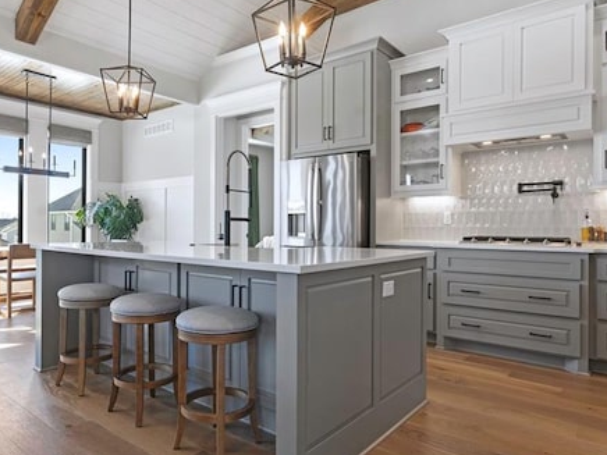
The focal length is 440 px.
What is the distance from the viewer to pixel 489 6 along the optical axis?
14.6 feet

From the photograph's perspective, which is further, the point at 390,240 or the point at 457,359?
the point at 390,240

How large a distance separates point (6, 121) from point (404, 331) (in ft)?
22.5

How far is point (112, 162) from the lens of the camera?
8.11 m

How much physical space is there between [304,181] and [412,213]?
119 cm

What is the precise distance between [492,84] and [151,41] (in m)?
3.82

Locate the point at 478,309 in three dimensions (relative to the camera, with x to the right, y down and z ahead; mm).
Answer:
(1436, 677, 3846)

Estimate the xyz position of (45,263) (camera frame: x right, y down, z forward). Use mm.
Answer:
(-1956, 273, 3203)

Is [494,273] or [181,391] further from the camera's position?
[494,273]

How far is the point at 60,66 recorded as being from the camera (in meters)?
4.64

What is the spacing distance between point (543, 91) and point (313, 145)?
2.14 m

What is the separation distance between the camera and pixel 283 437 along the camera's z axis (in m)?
1.82

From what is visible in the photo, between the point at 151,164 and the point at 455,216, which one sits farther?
the point at 151,164

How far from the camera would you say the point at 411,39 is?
4.90m

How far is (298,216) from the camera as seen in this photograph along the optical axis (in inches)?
190

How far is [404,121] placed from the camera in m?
4.57

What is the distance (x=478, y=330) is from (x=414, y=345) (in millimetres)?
1414

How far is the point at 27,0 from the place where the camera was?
13.3 ft

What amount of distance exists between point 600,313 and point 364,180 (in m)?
2.14

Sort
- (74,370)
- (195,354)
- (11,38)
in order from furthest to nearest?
1. (11,38)
2. (74,370)
3. (195,354)

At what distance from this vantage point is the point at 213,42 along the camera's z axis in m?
5.57

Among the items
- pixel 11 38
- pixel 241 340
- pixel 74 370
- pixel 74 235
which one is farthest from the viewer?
pixel 74 235

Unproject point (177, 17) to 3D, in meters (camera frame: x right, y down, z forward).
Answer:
(-1.48, -2.46, 4.99)
